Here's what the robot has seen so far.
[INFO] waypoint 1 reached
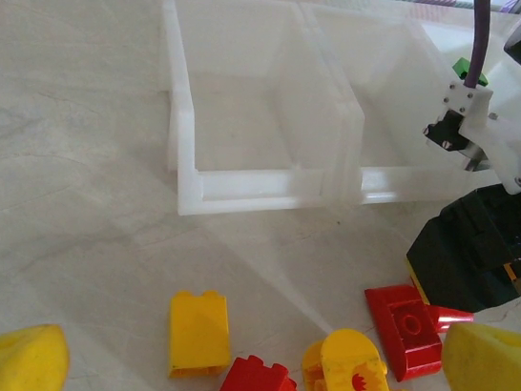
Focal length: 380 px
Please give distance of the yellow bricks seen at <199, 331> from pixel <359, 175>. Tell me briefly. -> Looks like 16.0 cm.
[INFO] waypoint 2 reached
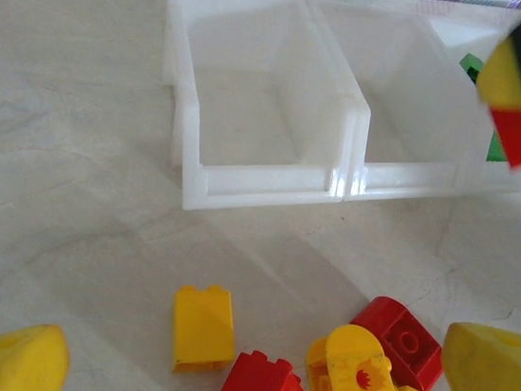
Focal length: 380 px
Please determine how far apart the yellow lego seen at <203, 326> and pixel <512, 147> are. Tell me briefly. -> Roughly 19.0 cm in a straight line.
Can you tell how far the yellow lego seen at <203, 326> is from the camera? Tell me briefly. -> Maybe 20.1 cm.
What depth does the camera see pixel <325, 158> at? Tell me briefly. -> Pixel <325, 158> sits about 28.6 cm away.
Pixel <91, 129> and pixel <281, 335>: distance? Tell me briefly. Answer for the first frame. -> 21.4 cm
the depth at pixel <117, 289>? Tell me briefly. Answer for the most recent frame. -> I'd estimate 22.9 cm.
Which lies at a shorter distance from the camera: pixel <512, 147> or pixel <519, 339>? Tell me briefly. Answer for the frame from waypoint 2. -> Should be pixel <519, 339>.
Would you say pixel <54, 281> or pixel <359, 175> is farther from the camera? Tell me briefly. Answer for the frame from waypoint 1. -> It would be pixel <359, 175>.
